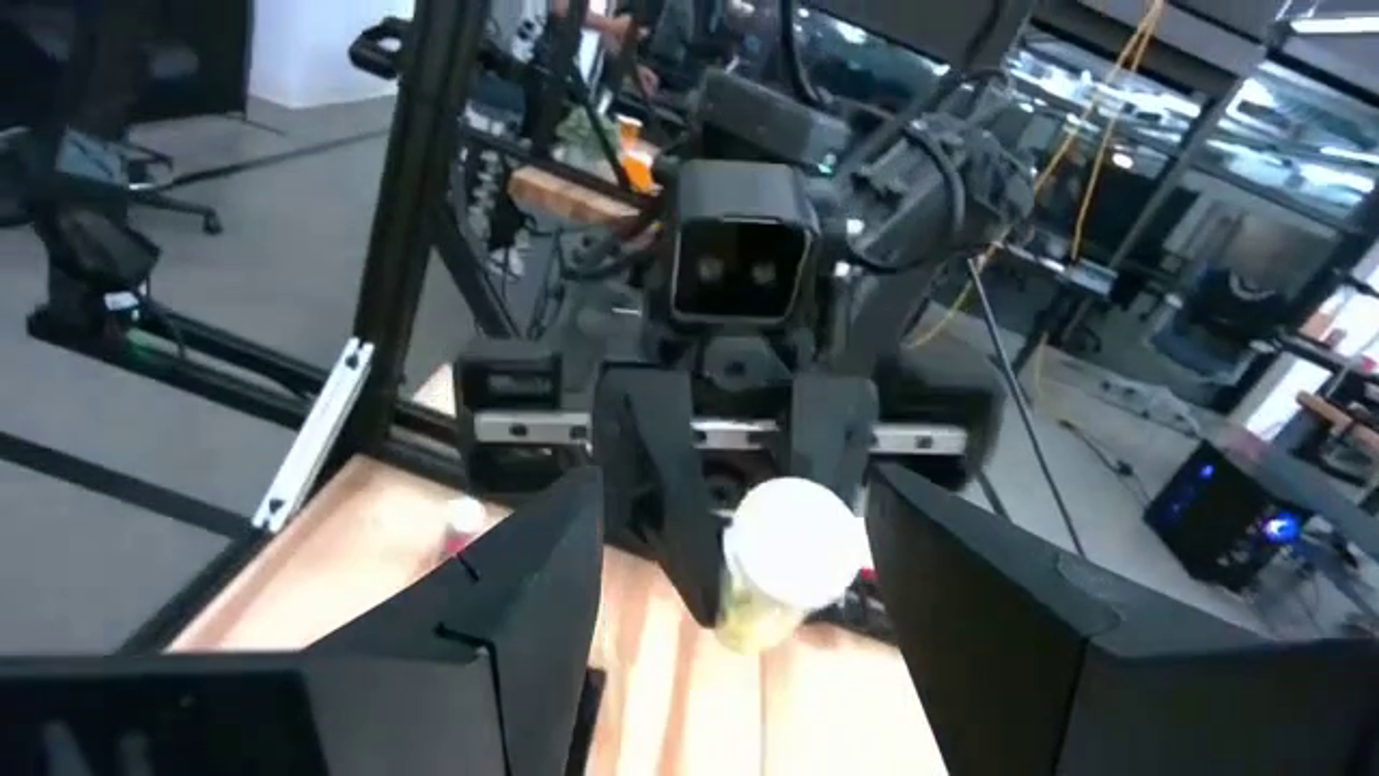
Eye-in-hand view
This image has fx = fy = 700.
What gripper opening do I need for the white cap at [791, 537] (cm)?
2.7 cm

